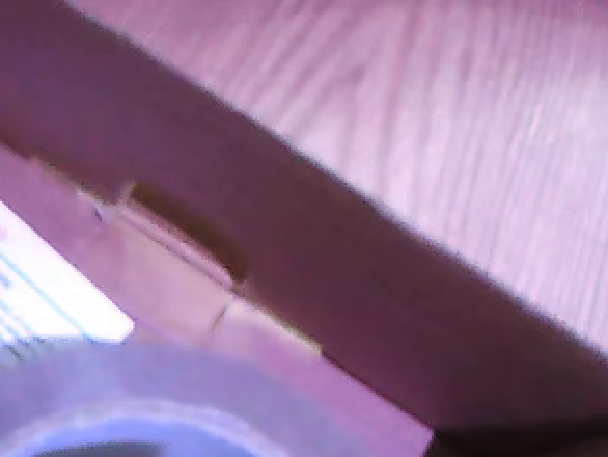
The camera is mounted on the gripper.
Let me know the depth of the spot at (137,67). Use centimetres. Maybe 17.6 centimetres.
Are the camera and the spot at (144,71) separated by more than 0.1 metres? yes
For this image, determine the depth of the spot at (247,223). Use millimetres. Its depth is about 197 millimetres.
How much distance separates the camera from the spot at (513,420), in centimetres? It's 19.9 centimetres away.
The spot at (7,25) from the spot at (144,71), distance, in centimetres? approx 3.2 centimetres
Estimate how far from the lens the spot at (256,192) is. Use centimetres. 18.8 centimetres.
